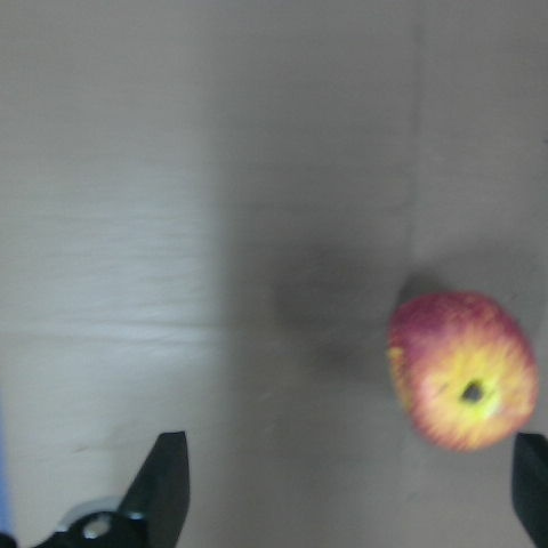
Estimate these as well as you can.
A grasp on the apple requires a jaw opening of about 0.058 meters.
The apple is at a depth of 0.213 meters.
